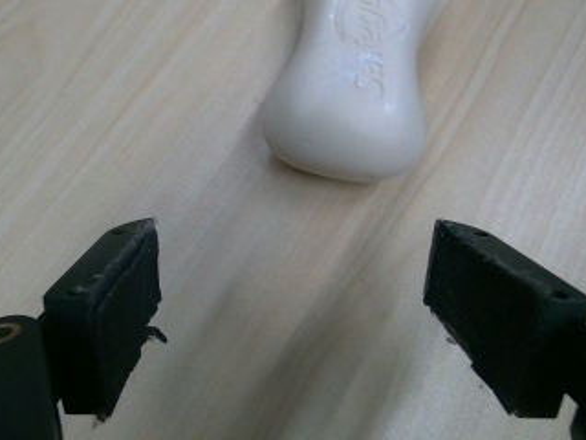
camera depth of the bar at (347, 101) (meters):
0.117
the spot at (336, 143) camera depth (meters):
0.119
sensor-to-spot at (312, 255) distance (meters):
0.138
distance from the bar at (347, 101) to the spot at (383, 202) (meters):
0.042
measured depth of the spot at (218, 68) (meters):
0.155
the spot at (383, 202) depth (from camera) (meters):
0.143
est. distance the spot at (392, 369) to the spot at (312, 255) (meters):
0.044
